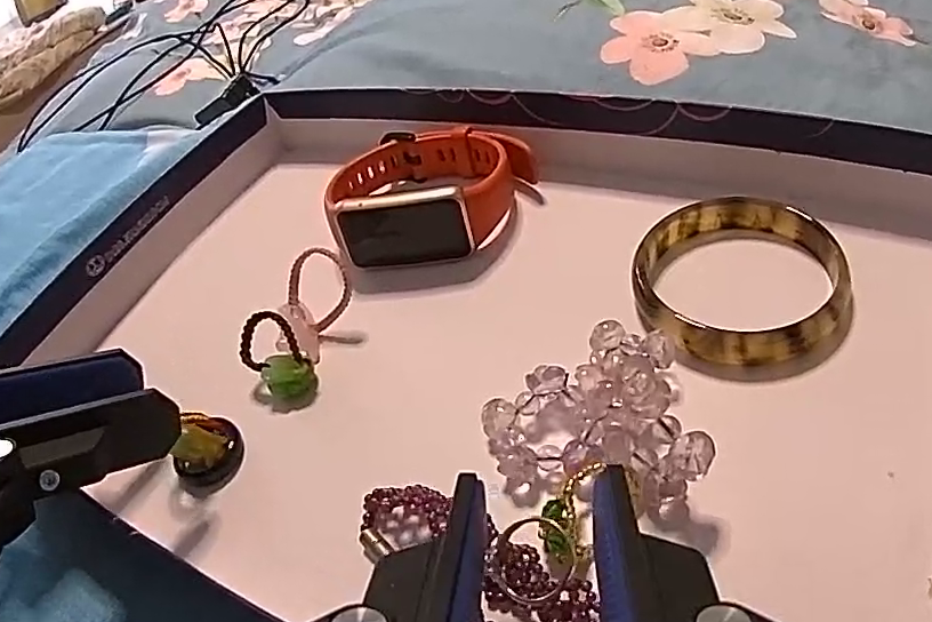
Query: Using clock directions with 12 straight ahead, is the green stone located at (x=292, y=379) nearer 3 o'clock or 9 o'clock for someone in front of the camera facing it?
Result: 3 o'clock
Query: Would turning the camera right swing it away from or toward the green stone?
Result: away from
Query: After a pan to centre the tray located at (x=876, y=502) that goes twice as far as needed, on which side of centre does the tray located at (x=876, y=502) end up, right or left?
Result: left
